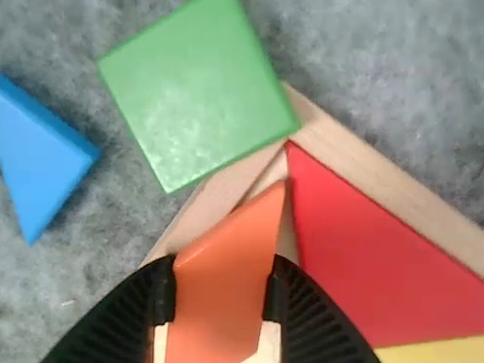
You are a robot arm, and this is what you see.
1. Is the green square's center x pixel coordinate less than the red triangle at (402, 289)'s?
Yes.
2. From the camera's view, which of left or right makes the statement 'the red triangle lies to the ___ of the green square' true?
Right.
3. Using the usual image convention with the origin at the top-left corner, which has a smaller row index: the red triangle or the green square?
The green square.
